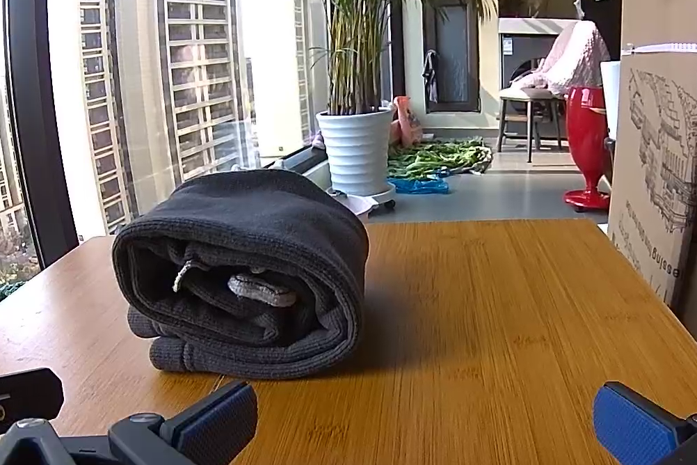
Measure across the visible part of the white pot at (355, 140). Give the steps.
Real size ≈ 24.0 cm
Edge pixels: (327, 155), (386, 151)
Apparent size = sqrt((386 - 327)^2 + (155 - 151)^2) = 59 px
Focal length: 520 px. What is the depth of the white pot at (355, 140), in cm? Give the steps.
Depth = focal length * real size / apparent size = 520 * 24.0 / 59 = 211.5 cm
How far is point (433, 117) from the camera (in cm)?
379.4
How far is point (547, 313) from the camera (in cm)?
31.2
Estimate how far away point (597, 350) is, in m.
0.270
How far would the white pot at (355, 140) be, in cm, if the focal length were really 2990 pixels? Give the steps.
Depth = focal length * real size / apparent size = 2990 * 24.0 / 59 = 1216.3 cm
